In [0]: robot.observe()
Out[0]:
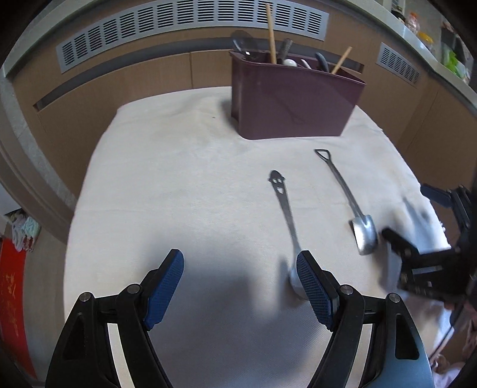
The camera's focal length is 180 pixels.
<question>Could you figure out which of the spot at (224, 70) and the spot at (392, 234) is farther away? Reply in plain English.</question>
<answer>The spot at (224, 70), by depth.</answer>
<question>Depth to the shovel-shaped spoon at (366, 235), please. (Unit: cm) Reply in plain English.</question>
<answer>It's 16 cm away.</answer>
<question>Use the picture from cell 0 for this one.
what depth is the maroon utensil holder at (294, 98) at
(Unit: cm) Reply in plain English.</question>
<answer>That's 19 cm.</answer>
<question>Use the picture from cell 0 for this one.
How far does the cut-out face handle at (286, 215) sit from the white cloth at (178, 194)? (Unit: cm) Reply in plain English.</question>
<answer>Roughly 11 cm in a straight line.</answer>
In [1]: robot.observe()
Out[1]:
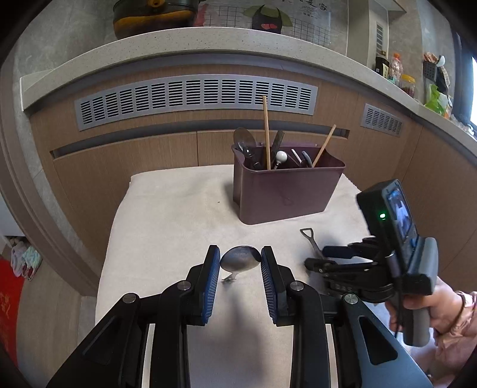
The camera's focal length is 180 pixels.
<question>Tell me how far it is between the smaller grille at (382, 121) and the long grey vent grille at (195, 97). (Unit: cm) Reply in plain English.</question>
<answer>Estimated: 60 cm.</answer>
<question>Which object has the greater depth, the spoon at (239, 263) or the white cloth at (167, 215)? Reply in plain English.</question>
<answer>That's the white cloth.</answer>
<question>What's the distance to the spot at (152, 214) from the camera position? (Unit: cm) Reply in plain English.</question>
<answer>That's 30 cm.</answer>
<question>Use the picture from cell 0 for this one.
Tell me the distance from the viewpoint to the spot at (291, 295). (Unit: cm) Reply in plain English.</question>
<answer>Roughly 13 cm from the viewpoint.</answer>
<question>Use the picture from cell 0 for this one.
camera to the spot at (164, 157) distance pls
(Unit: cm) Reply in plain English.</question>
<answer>It's about 21 cm away.</answer>
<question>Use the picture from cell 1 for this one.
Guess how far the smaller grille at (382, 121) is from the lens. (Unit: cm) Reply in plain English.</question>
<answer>Depth: 45 cm.</answer>
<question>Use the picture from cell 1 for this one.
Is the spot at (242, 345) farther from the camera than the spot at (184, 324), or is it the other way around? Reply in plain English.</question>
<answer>The spot at (242, 345), by depth.</answer>
